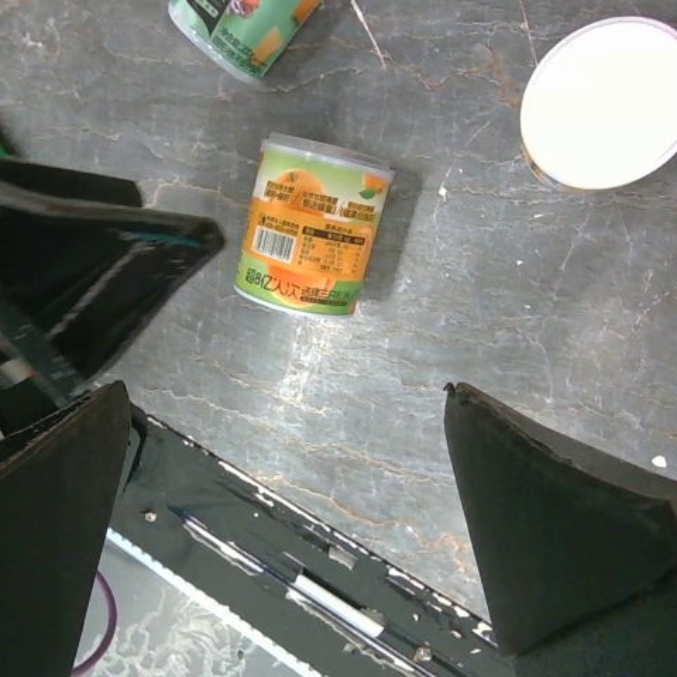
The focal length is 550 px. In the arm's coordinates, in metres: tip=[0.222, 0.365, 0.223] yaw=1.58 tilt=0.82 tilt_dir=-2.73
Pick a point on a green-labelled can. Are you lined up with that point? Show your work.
Green-labelled can: pixel (243, 34)
Spot straight below the gripper: (418, 321)
Gap right in the picture: about -0.089 m
Gap up in the picture: about 0.159 m
Picture right, in the arm's axes = (cos(yaw), sin(yaw)) = (cos(1.58), sin(1.58)) = (-0.009, 1.000)
Picture up, in the arm's axes = (-sin(yaw), cos(yaw)) = (-1.000, -0.009)
Move = gap right * picture right + gap up * picture up = -0.089 * (-0.009, 1.000) + 0.159 * (-1.000, -0.009) = (-0.158, -0.090) m
Target = tip + move = (0.222, 0.365) + (-0.158, -0.090) = (0.064, 0.275) m
Length of the move = sqrt((-0.158)^2 + (-0.090)^2) = 0.182 m
Lined up (within 0.02 m)? 0.182 >= 0.02, so no
